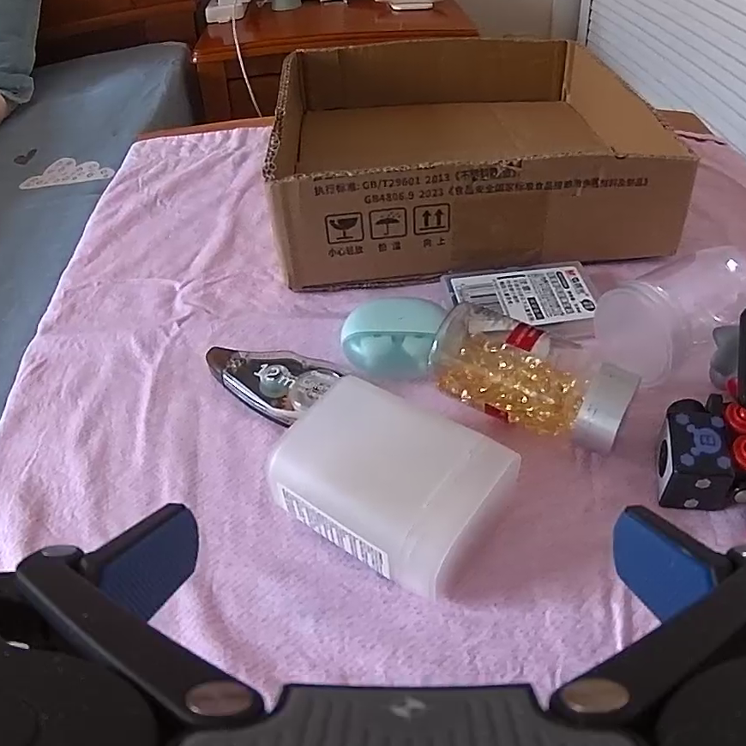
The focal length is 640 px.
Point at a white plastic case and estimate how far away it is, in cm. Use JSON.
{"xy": [389, 496], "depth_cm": 22.7}
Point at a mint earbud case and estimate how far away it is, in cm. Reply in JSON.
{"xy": [389, 341], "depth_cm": 31.7}
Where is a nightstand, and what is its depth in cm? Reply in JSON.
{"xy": [329, 33], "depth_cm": 94.3}
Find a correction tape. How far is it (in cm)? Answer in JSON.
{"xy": [269, 384], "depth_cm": 30.8}
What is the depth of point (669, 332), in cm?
28.4
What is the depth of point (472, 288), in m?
0.358
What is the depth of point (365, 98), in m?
0.528
